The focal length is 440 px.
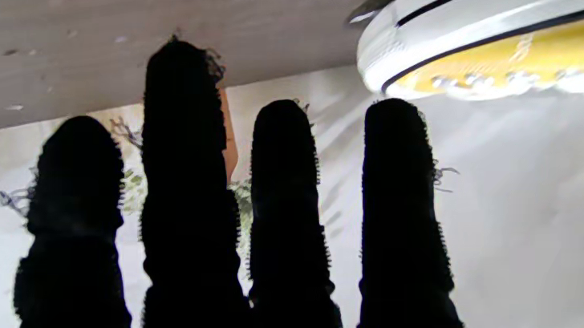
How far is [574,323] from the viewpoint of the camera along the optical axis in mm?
634

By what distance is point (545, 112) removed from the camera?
0.658 meters

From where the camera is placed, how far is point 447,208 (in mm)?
593

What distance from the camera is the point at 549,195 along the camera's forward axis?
0.640 metres

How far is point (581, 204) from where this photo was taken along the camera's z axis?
2.140 feet

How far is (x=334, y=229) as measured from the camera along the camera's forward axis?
1.801 ft

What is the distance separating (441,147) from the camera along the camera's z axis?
59.4cm

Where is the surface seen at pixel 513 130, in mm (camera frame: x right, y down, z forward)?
(305, -49, 638)

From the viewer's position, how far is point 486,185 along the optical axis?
0.616 metres

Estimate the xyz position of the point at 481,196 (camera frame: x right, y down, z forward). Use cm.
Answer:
(24.9, 4.1, 61.3)

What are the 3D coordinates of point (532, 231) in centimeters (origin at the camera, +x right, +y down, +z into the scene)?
(31.9, 8.8, 62.8)

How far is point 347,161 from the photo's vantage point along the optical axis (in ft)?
1.796
